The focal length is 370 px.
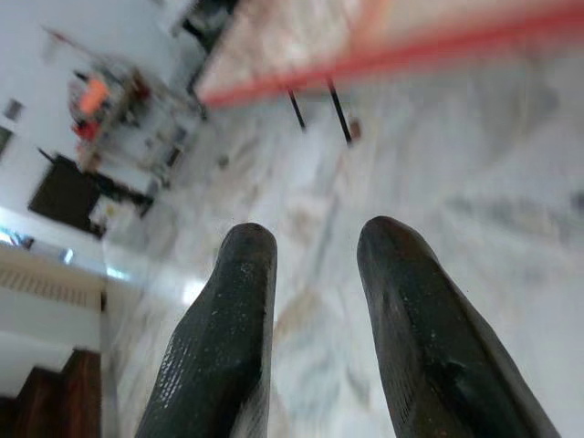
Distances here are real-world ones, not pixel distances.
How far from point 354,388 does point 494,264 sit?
48.9cm

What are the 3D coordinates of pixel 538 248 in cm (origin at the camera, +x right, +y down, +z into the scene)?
(56.1, 7.6, 82.6)

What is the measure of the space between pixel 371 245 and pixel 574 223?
93.2cm

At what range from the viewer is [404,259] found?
7.6 cm

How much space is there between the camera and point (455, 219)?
0.993 m

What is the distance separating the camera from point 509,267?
0.848m

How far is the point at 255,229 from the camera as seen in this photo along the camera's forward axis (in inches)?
4.04

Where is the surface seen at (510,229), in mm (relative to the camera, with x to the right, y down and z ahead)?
(528, 34, 880)

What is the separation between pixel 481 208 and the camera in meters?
0.951

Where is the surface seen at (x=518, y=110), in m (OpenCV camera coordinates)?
(0.618, -0.285, 0.993)

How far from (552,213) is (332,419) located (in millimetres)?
764

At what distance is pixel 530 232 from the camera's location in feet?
2.782

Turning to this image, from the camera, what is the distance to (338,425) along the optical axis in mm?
984

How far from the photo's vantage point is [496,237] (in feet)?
2.930

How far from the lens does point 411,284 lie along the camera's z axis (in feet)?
0.228

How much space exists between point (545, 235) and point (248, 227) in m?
0.935

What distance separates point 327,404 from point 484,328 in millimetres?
1110

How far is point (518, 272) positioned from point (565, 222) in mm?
149
